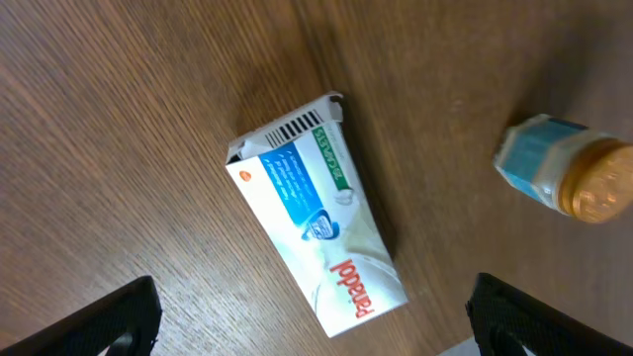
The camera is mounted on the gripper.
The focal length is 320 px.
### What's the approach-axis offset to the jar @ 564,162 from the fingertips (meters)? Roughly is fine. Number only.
0.06

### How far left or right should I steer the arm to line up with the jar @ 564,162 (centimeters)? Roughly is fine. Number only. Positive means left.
-11

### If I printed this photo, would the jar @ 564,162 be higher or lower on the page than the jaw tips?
higher

